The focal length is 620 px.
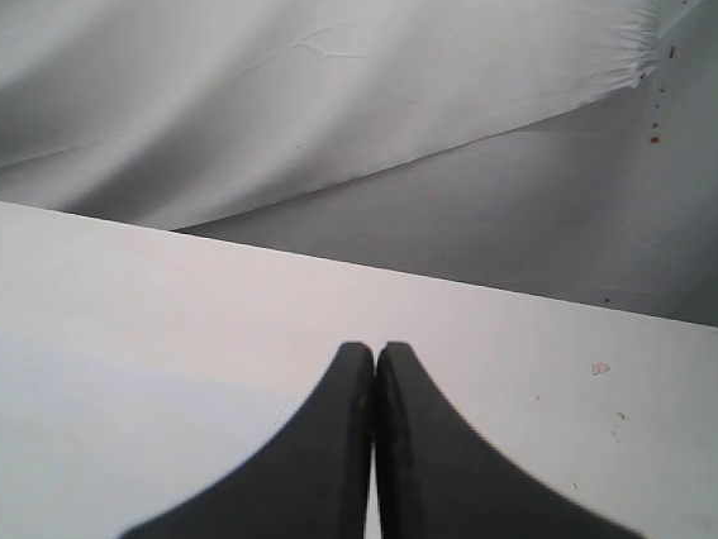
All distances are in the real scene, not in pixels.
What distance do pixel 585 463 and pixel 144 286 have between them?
1.511 ft

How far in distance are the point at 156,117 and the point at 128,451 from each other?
2.393 feet

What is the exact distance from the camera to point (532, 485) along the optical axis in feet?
0.232

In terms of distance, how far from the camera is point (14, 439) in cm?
43.9

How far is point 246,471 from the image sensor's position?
73 millimetres

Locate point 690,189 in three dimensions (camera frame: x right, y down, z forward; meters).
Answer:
(0.447, -0.109, 0.841)

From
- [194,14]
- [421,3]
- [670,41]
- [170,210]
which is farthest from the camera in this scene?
[170,210]

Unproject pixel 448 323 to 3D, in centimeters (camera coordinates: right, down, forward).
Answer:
(8.9, 5.3, 61.7)

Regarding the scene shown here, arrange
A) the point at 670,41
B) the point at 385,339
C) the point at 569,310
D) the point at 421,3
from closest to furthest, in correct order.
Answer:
the point at 385,339, the point at 569,310, the point at 670,41, the point at 421,3

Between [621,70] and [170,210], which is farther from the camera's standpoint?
[170,210]

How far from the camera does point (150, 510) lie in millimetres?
386

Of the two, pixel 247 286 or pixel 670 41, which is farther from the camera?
pixel 670 41

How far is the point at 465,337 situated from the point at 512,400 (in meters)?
0.100

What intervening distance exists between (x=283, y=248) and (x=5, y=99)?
1.838 ft

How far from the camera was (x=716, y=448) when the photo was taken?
46.5cm

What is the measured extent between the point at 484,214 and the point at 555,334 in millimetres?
370

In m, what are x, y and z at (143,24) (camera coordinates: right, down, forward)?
(-0.340, -0.388, 0.985)

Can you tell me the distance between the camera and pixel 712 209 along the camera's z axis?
84.3cm

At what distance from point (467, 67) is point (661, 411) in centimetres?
54.0

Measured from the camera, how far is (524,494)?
0.068m

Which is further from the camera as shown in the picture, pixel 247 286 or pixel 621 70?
pixel 621 70

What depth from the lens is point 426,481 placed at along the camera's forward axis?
0.230ft

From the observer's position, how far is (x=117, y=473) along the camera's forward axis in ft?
1.356
